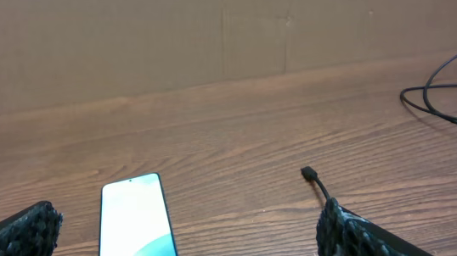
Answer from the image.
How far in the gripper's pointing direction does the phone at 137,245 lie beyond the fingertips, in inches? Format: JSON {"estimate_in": 4.7}
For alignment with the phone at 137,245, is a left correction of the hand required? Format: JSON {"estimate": true}
